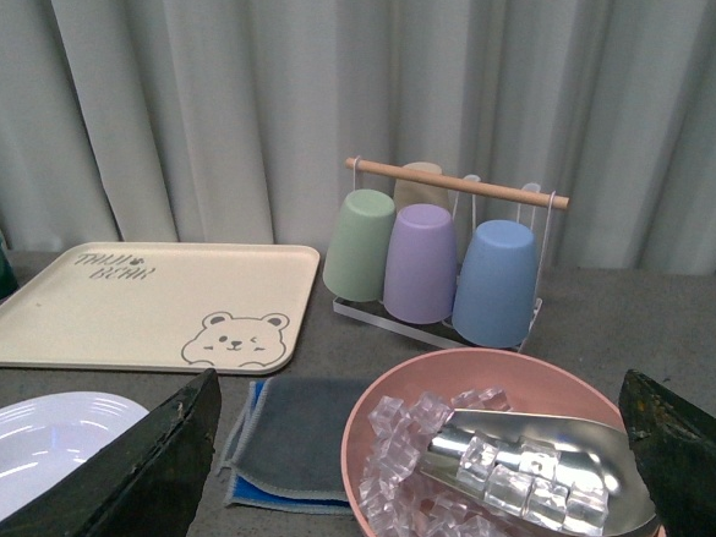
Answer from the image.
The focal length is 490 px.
**quick q: the spot at pixel <75, 431> farther from cam than the spot at pixel <367, 505>?**
yep

**Check: the spot at pixel <481, 510> nearer than 20 inches to camera?**
yep

**Quick one: depth of the spot at pixel <135, 516>?**
2.8 inches

**camera to the spot at pixel <695, 324> distance pls**
22.8 inches

